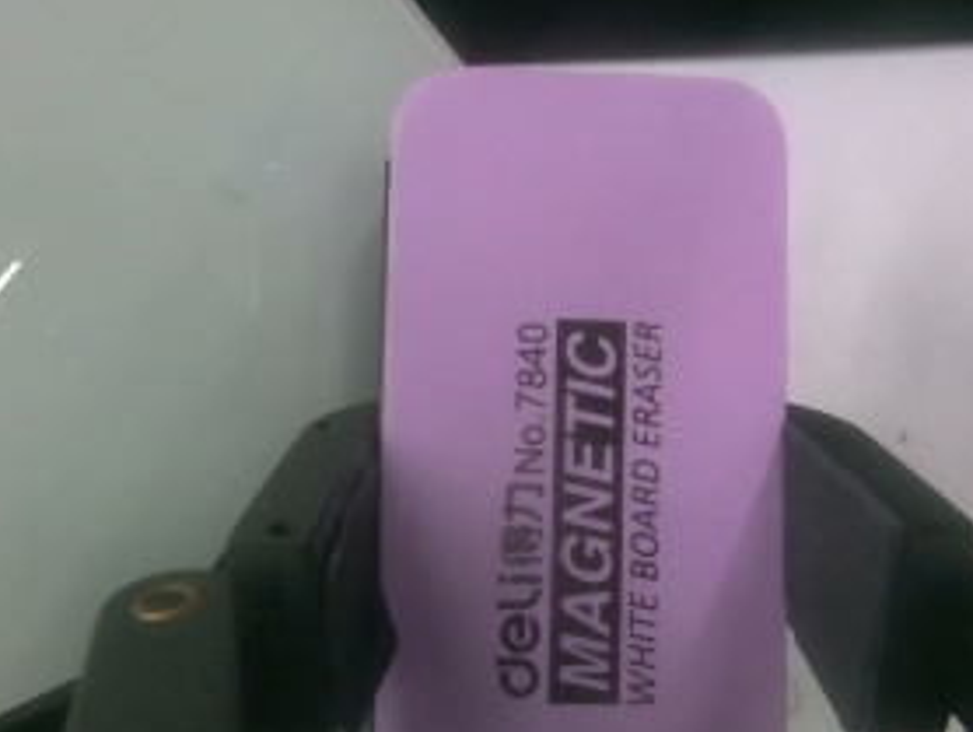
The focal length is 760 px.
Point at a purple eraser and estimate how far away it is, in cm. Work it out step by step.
Pixel: (579, 702)
Edge pixels: (383, 451), (775, 451)
Size in pixels = 775 - 383 = 392 px
True size ≈ 4.3 cm
Distance from the camera = focal length * true size / size in pixels = 760 * 4.3 / 392 = 8.3 cm
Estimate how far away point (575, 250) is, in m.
0.086
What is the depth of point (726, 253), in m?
0.086
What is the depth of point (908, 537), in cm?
6.3
